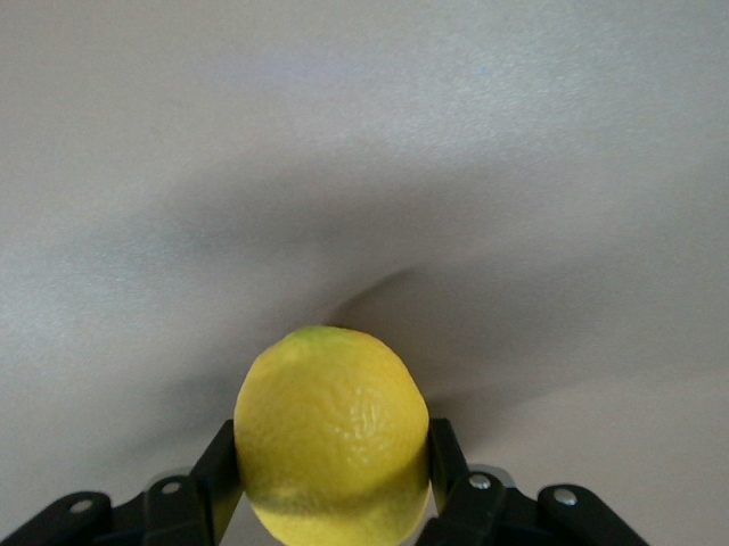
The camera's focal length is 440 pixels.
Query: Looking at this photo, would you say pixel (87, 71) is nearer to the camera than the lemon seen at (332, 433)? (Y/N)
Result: N
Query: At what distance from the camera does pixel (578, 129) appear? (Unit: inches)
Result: about 6.0 inches
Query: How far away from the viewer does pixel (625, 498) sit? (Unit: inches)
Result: about 7.3 inches
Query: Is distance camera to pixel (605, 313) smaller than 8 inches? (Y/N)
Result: Y
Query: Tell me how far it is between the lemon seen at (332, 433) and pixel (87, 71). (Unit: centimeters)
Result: about 15.6 centimeters
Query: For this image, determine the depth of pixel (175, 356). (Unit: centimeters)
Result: about 18.5 centimeters
